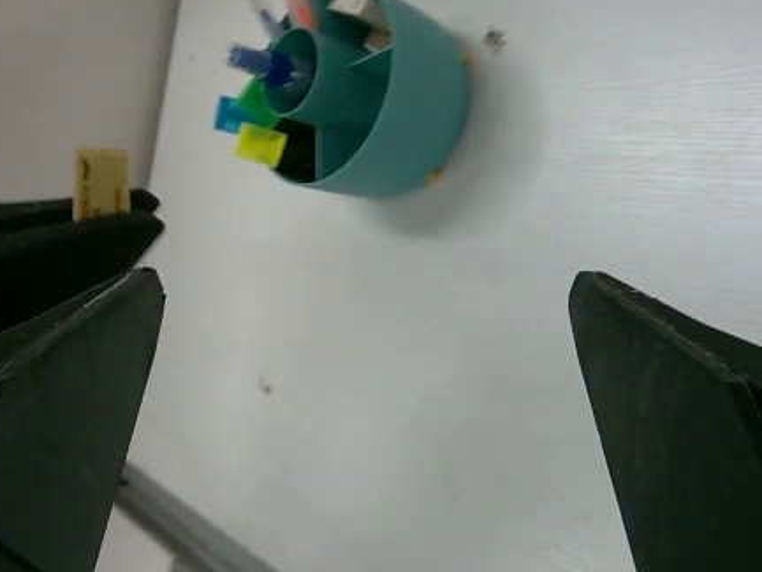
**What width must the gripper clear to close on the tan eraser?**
2.1 centimeters

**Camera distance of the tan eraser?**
28.7 centimeters

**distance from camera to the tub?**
44.3 centimeters

